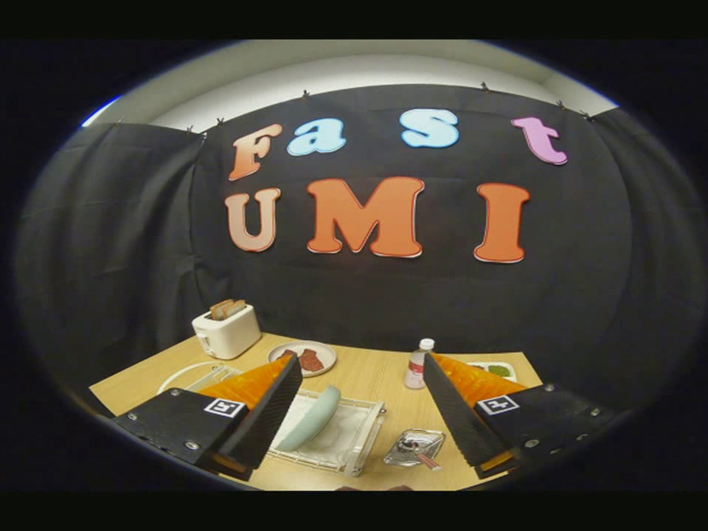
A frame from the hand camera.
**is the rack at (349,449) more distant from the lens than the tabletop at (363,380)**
No.

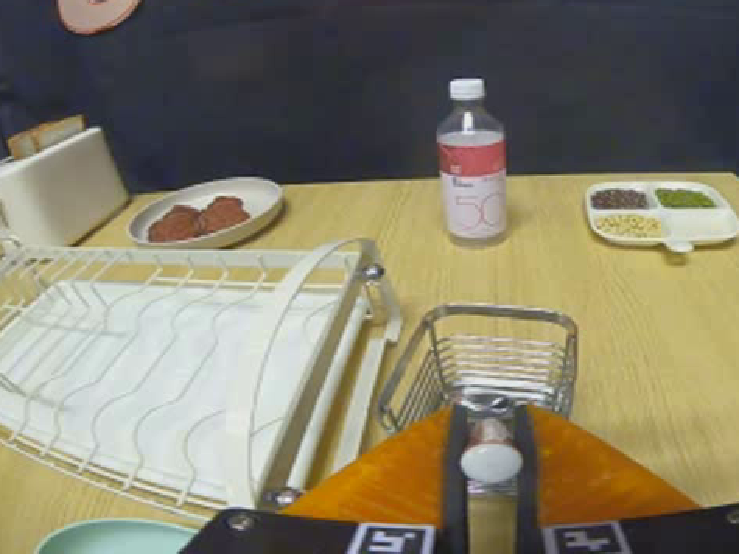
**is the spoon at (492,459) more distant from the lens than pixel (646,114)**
No.

